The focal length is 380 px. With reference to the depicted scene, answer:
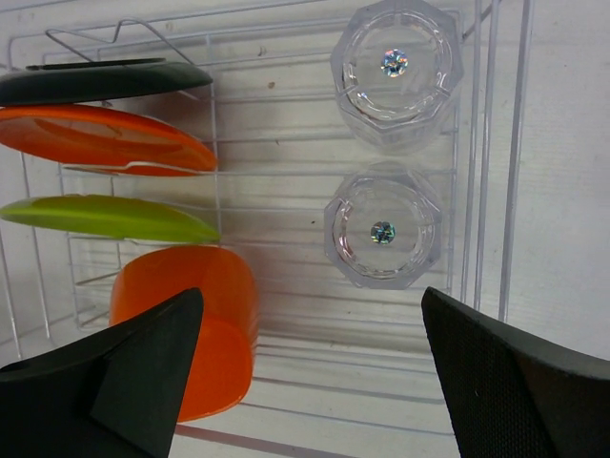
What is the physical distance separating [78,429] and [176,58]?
328mm

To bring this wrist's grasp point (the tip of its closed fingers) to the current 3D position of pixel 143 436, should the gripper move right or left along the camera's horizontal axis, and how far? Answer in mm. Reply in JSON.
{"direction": "left", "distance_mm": 43}

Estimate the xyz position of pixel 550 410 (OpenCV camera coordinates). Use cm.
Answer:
(4.3, 3.2, 6.8)

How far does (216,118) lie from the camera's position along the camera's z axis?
1.078 feet

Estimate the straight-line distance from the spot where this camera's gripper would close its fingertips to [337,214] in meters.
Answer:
0.066

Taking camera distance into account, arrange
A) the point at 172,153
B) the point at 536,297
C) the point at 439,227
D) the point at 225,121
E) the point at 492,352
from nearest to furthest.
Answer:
1. the point at 492,352
2. the point at 439,227
3. the point at 172,153
4. the point at 536,297
5. the point at 225,121

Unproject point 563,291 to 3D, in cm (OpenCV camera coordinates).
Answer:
(19.5, 4.4, 28.7)

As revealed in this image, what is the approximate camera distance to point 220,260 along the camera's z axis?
0.913ft

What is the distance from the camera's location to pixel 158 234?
0.813 ft

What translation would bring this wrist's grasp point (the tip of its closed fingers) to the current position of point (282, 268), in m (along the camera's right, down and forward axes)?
(-0.026, 0.013, 0.192)

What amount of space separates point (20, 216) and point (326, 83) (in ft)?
0.754

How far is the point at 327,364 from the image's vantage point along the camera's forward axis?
0.349 meters

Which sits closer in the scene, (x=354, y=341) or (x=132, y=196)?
(x=354, y=341)

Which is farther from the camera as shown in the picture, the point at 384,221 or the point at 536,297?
the point at 536,297

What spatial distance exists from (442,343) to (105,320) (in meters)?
0.393

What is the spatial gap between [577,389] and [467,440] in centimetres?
5.5

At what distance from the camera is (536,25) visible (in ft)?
0.845

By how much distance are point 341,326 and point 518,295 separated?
0.485ft

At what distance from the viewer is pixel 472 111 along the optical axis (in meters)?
0.278

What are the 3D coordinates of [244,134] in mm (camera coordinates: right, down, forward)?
(-59, -87, 325)

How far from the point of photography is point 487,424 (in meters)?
0.093

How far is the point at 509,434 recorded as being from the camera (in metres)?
0.082

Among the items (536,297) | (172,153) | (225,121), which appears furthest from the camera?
(225,121)

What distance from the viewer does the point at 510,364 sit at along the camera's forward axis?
0.267ft

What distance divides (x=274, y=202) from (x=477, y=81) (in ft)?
0.611

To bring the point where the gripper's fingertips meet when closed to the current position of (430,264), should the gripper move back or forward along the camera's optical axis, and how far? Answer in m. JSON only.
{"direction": "forward", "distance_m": 0.053}

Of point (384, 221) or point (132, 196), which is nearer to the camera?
point (384, 221)
